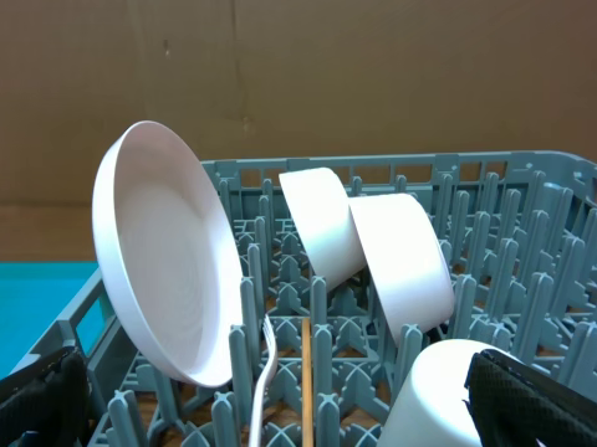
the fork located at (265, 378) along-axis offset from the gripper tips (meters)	0.131
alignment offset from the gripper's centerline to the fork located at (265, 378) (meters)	0.009 to the left, then 0.137 down
